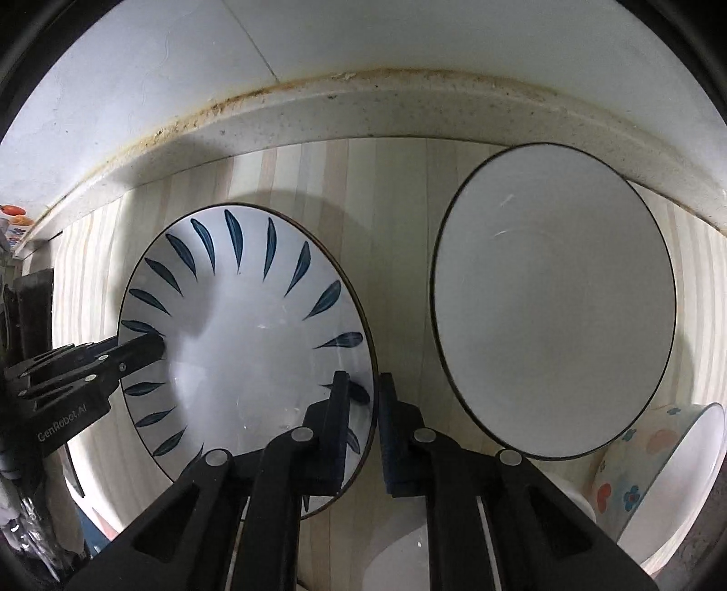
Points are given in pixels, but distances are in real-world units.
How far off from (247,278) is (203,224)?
43 millimetres

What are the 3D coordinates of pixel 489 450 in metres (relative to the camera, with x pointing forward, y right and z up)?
(0.133, 0.071, -0.080)

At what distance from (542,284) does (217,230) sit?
7.03 inches

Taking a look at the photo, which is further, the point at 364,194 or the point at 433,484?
the point at 364,194

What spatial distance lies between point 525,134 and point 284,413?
0.22 m

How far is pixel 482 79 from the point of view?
0.321ft

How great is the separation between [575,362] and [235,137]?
0.24 m

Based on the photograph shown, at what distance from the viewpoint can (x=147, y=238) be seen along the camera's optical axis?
0.17 meters

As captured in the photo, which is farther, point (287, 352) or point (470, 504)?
point (287, 352)

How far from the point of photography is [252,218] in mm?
137

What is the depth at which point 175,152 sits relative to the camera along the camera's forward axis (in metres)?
0.15

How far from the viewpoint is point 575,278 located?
0.387ft

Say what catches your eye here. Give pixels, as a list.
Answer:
- floral bowl (659, 477)

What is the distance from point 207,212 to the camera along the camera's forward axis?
0.448 feet

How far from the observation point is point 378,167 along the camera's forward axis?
146 millimetres

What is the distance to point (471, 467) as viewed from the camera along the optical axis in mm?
67

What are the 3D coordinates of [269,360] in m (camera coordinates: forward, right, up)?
(0.150, -0.052, -0.029)
